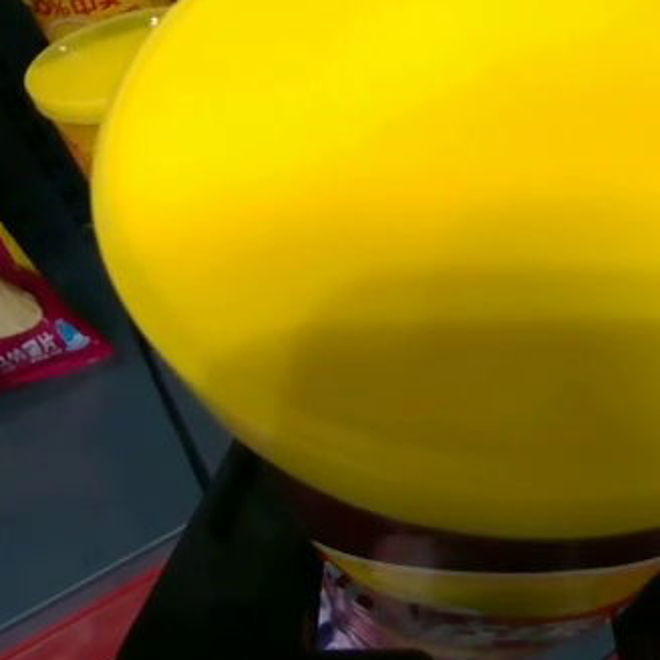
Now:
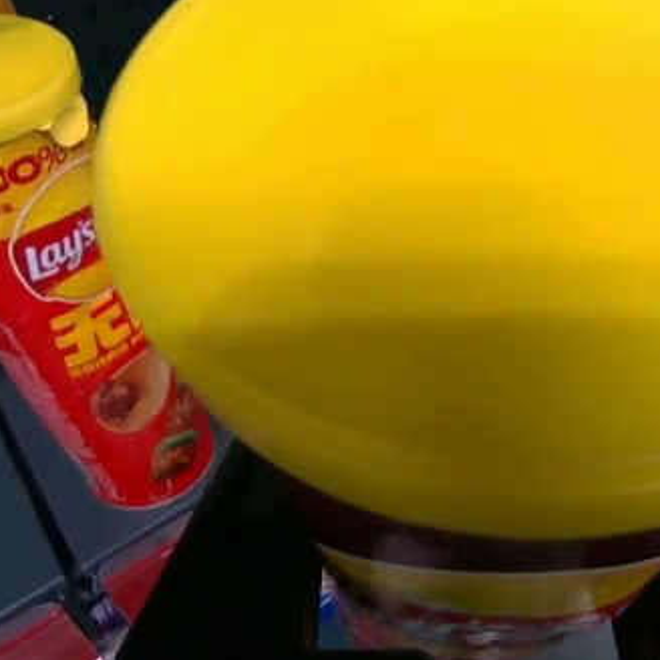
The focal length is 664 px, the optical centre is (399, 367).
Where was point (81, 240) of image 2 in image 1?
hidden
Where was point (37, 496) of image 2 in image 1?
[188, 443]
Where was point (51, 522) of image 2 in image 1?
[199, 465]
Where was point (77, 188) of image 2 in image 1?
hidden
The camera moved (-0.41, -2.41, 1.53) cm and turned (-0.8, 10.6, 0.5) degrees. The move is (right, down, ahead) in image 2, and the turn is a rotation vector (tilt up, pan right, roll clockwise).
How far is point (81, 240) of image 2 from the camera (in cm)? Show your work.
Match in image 1: hidden, so can't triangulate
Depth by eye ≈ 19.7 cm
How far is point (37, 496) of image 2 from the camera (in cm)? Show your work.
Match in image 1: (188, 443)
Lens distortion: small
With the camera's turn undone = (188, 443) rotated by (0.8, -10.6, -0.5) degrees = (44, 442)
Parallax in y = 442 − 496 = -54 px
Pixels from centre = 442 − 367 = 75 px
Depth = (focal length × move down − pixels from centre × move ahead) ÷ parallax = (664 × (-2.41) − 75 × 1.53) ÷ (-54) = (-1600.24 − 114.75) ÷ (-54) = -1714.99 ÷ (-54) = 31.8 cm
